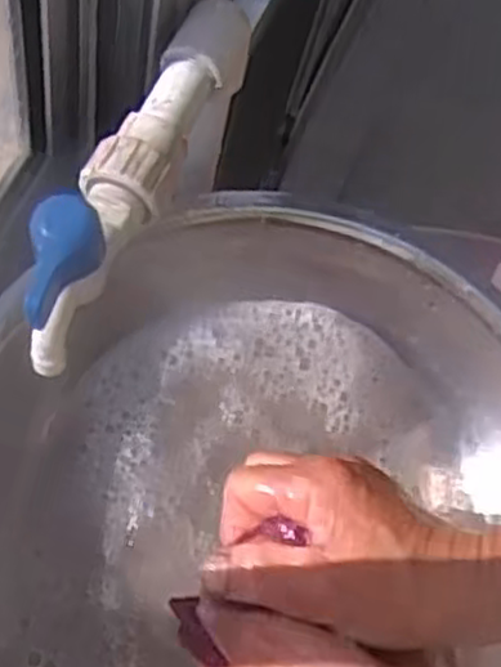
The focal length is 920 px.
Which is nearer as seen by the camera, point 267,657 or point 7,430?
point 267,657

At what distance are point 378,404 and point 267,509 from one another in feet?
0.580

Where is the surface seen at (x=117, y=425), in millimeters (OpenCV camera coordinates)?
(-76, 52, 518)

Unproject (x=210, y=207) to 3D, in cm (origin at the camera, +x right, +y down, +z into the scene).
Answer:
(-2.2, -7.0, 50.5)

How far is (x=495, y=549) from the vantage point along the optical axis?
0.363 metres

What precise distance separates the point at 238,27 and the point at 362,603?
0.276 m

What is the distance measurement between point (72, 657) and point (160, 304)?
198 mm

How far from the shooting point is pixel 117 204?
40.0cm

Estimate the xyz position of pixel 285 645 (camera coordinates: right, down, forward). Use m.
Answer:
(0.013, 0.120, 0.362)

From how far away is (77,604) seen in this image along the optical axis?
0.469 meters

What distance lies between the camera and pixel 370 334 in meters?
0.554

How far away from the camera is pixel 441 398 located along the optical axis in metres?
0.544

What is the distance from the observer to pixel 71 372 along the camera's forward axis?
0.522 meters

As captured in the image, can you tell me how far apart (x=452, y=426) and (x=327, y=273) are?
0.370 feet

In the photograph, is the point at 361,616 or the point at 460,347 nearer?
the point at 361,616

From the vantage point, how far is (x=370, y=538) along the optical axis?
14.28 inches

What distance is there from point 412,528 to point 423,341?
0.189m

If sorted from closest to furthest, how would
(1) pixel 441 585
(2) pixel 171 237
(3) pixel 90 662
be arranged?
1. (1) pixel 441 585
2. (3) pixel 90 662
3. (2) pixel 171 237

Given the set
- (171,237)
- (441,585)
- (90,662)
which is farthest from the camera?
(171,237)

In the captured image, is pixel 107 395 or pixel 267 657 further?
pixel 107 395

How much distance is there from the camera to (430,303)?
0.527 m

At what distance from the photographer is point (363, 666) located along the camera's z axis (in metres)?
0.355

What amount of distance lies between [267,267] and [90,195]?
154mm
